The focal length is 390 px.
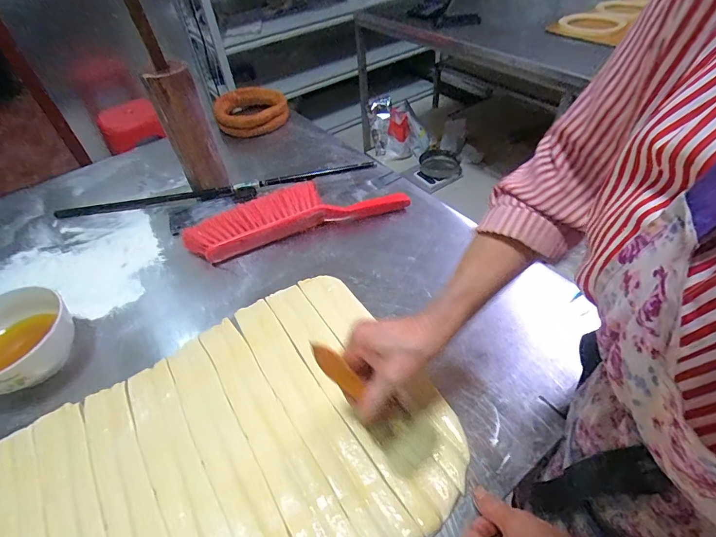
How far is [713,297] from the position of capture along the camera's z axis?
0.168 meters

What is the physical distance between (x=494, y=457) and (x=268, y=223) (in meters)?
0.480

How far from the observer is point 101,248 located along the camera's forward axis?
0.726 metres

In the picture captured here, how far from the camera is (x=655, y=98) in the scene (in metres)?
0.241

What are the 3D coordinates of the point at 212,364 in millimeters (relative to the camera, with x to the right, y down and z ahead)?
(-195, 128, 519)

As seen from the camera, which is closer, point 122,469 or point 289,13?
point 122,469

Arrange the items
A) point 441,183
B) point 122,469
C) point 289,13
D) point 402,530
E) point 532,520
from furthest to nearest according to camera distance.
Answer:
1. point 289,13
2. point 441,183
3. point 122,469
4. point 402,530
5. point 532,520

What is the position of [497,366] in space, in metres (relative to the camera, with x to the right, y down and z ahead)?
(0.176, 0.124, 0.487)

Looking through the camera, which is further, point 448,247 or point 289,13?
point 289,13

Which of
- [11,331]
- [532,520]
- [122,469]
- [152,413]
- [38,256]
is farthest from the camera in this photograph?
[38,256]

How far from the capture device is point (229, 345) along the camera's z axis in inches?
21.05

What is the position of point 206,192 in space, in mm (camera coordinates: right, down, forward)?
(-313, -157, 798)

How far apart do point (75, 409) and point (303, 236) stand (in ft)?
1.335

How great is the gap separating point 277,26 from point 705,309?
2.556 meters

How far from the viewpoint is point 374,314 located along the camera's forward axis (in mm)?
559

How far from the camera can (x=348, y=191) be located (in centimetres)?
77.7

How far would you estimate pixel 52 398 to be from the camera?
51.5cm

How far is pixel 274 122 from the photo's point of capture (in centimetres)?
94.9

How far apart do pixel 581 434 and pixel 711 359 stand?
0.721 ft

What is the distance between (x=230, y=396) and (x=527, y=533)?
351 mm

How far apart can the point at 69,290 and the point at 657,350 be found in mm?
759

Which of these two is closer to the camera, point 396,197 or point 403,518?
point 403,518

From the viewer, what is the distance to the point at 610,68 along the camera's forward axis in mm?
289
